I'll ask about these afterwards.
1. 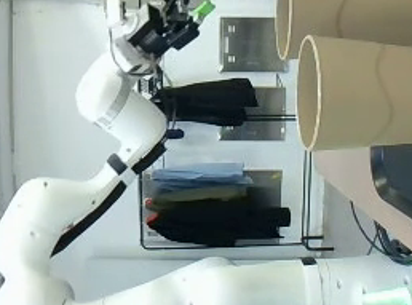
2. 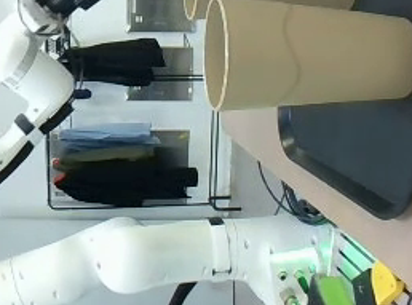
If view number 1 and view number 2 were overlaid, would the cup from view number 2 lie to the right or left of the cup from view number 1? Left.
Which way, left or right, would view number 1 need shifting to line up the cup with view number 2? Left.
